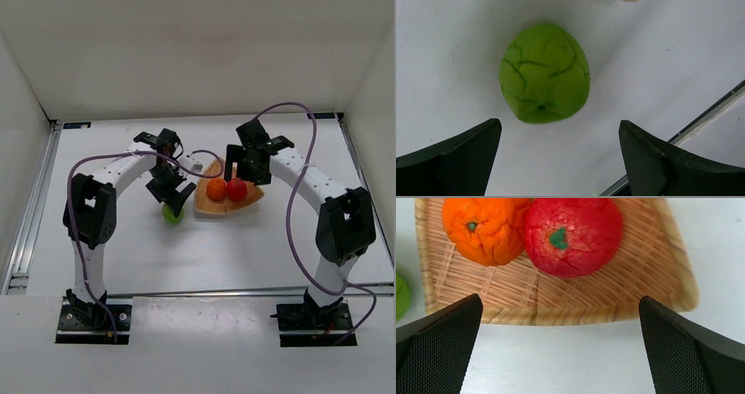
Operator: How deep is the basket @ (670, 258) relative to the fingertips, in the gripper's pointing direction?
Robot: 4.1 centimeters
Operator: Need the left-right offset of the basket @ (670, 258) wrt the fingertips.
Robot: Right 7.2 centimeters
